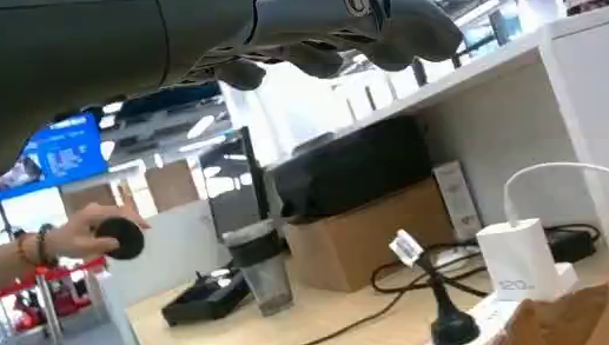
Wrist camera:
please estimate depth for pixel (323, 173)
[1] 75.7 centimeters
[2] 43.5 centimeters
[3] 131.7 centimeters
1
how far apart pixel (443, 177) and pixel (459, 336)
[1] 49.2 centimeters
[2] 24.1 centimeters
1
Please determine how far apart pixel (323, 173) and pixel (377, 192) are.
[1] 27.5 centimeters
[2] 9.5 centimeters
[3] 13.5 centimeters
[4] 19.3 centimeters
2
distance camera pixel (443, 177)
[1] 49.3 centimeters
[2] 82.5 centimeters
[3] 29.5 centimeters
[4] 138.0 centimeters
2
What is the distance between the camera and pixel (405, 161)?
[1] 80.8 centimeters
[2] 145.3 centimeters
1
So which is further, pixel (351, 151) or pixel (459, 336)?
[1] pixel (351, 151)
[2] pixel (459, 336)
1
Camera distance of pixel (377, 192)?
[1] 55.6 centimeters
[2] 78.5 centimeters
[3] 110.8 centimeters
2
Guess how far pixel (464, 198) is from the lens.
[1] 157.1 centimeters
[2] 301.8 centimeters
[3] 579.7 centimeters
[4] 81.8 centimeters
4
